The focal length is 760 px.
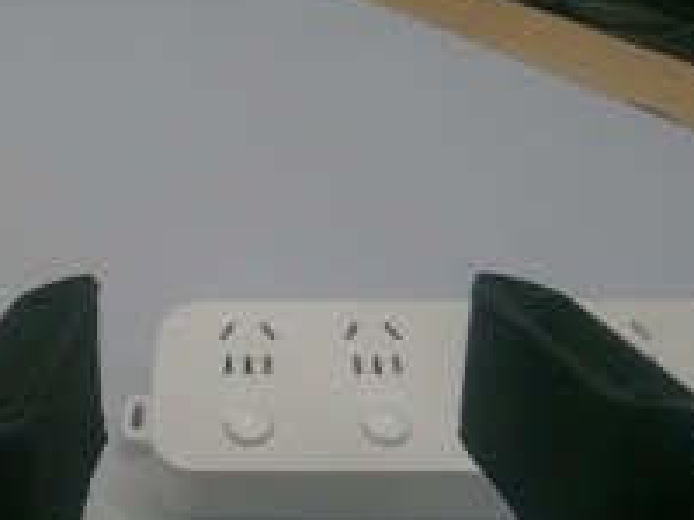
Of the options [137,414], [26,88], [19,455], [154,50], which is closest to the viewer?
[19,455]

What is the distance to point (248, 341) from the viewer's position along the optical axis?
0.25 meters

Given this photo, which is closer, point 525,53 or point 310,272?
point 310,272

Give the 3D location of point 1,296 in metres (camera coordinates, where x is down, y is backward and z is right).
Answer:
(0.015, -0.287, -0.140)

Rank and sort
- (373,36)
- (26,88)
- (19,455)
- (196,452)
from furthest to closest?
(373,36), (26,88), (196,452), (19,455)

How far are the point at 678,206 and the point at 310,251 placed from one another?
16.9 cm

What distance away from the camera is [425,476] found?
0.23 meters

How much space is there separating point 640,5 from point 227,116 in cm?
184.0

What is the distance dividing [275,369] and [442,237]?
12.5cm

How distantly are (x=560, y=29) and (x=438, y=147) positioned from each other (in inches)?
6.29

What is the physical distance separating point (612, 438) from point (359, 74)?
0.37 meters

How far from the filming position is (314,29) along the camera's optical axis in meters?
0.45

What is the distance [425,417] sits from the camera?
23.7 centimetres

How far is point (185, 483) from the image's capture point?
21.8 centimetres

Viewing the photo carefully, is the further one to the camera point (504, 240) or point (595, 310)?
point (504, 240)

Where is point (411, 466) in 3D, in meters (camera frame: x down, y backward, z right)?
(0.060, -0.224, 0.018)

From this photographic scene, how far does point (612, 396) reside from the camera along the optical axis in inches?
3.02

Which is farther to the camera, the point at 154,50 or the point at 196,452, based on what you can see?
the point at 154,50

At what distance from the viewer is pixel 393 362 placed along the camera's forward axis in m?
0.25

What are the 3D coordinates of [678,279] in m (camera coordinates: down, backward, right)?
(0.008, -0.339, 0.132)

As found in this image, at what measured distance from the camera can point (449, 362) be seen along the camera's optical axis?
0.25 m

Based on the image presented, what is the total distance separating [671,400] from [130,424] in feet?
0.66

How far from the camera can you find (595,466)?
0.08m
